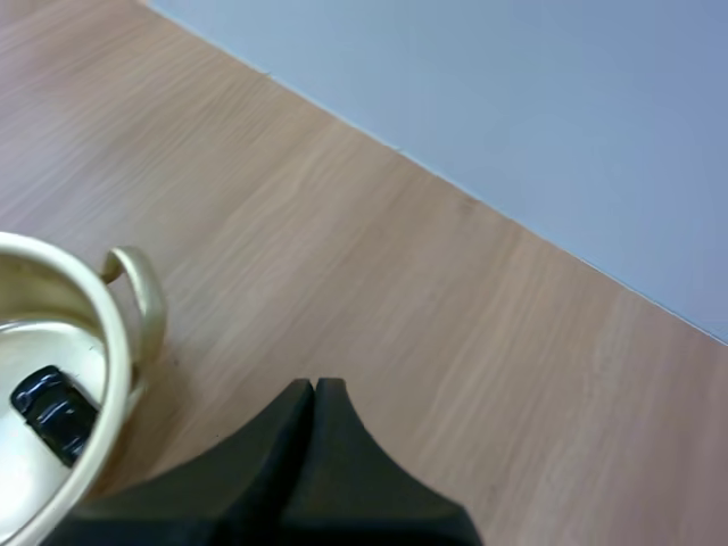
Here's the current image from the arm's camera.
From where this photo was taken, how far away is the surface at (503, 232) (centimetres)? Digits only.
34.3
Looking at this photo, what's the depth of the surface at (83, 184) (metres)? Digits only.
0.315
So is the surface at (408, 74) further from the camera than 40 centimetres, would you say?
no
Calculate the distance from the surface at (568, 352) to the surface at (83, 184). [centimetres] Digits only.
36.4
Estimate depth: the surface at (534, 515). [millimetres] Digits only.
254
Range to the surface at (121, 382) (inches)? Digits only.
7.5
